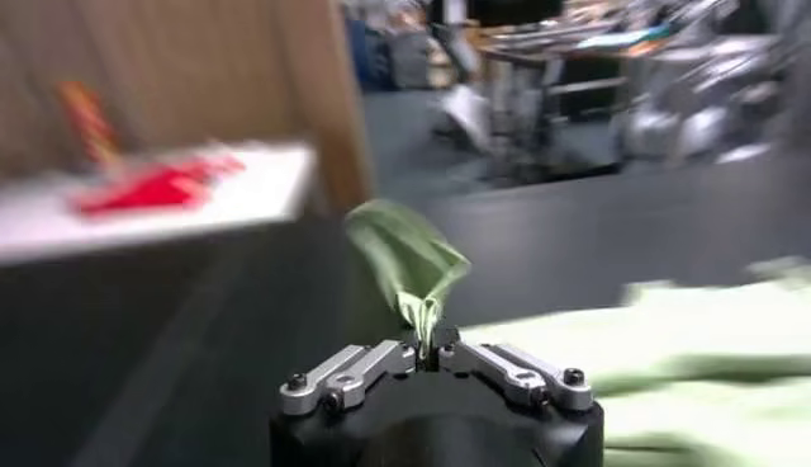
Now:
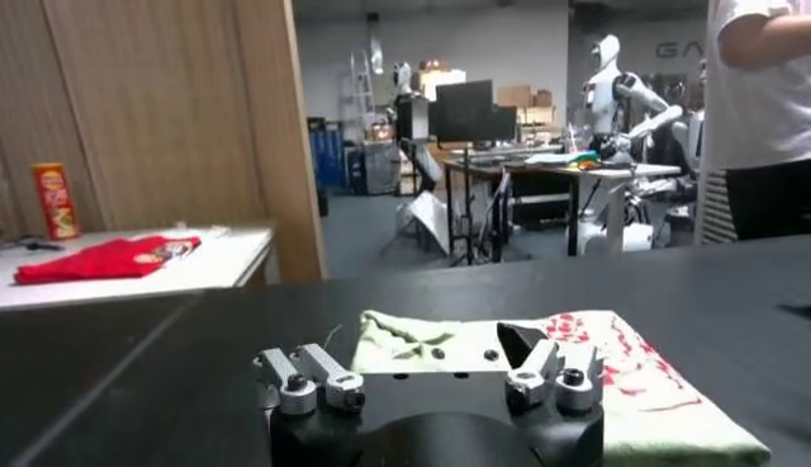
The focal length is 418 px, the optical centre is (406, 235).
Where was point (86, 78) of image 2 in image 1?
out of view
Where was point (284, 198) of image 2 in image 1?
[320, 107]
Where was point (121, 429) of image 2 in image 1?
[209, 388]
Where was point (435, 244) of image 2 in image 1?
[472, 143]
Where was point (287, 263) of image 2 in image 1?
[330, 179]
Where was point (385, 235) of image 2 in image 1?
[417, 135]
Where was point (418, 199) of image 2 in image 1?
[452, 94]
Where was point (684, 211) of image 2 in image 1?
[759, 95]
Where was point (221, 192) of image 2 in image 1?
[252, 102]
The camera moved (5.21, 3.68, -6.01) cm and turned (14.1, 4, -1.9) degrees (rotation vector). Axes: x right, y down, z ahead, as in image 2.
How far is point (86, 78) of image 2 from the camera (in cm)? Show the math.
Match in image 1: out of view, so can't triangulate
Estimated depth ~ 121.2 cm
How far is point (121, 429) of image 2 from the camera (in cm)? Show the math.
Match in image 1: (209, 388)
Lens distortion: small
With the camera's turn undone = (209, 388) rotated by (-14.1, -4, 1.9) degrees = (134, 520)
Shift in y = 520 - 429 = 91 px
Pixels from centre = 520 - 235 = 285 px
Depth = (focal length * move down - pixels from centre * move ahead) / shift = (418 * 3.68 - 285 * (-6.01)) / 91 = (1538.24 - (-1712.85)) / 91 = 3251.09 / 91 = 35.7 cm
